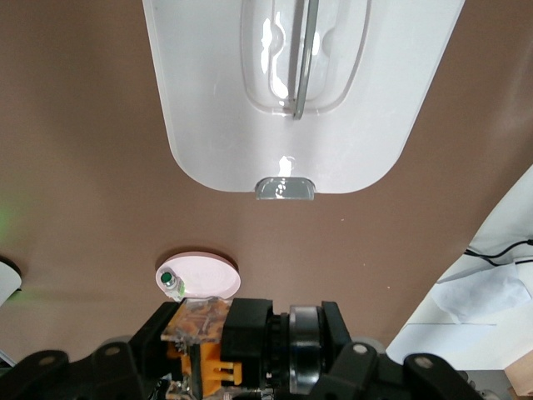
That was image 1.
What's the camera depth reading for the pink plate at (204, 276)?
711 mm

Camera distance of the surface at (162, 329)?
131 mm

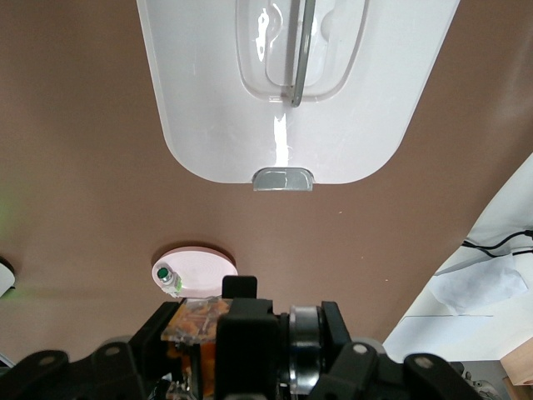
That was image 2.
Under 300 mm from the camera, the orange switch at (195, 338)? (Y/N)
Y

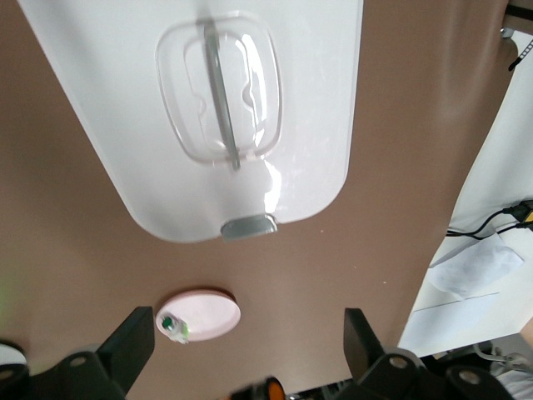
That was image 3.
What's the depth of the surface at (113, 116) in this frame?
262 mm

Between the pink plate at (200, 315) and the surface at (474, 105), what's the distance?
666 mm

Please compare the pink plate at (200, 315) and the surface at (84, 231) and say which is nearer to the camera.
The surface at (84, 231)

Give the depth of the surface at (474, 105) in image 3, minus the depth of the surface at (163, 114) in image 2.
221 mm

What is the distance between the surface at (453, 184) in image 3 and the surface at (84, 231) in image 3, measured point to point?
672 mm

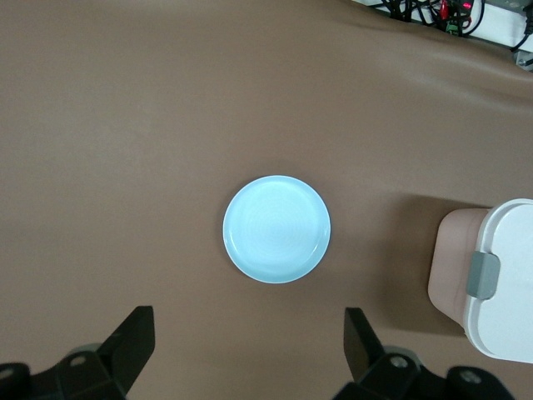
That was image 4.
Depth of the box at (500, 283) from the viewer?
457 mm

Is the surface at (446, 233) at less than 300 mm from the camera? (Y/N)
N

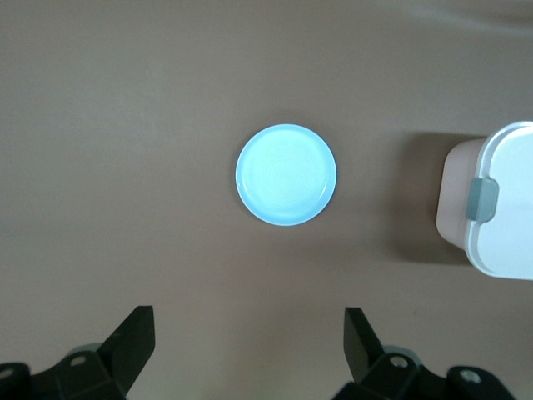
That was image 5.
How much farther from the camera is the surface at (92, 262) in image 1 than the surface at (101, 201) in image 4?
144 mm

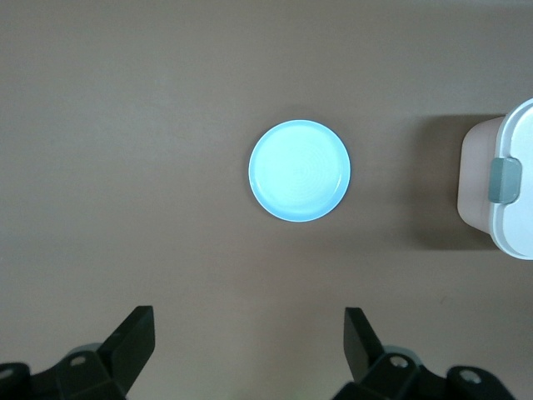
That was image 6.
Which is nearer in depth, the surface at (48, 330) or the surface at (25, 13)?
The surface at (25, 13)

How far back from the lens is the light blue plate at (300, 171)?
604 mm

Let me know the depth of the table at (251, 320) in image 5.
652 mm

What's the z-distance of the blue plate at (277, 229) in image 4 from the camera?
567 mm

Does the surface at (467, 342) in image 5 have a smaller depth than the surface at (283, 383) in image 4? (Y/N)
N

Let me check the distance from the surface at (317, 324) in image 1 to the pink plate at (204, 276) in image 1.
612 mm

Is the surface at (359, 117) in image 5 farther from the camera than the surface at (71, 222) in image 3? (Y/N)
Y

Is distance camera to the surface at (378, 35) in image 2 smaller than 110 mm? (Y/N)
N

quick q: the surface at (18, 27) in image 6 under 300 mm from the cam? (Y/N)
N

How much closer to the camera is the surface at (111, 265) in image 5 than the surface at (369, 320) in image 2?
326 mm

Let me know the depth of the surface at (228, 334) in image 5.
654 mm

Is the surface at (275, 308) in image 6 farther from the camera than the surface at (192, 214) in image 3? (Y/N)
Y

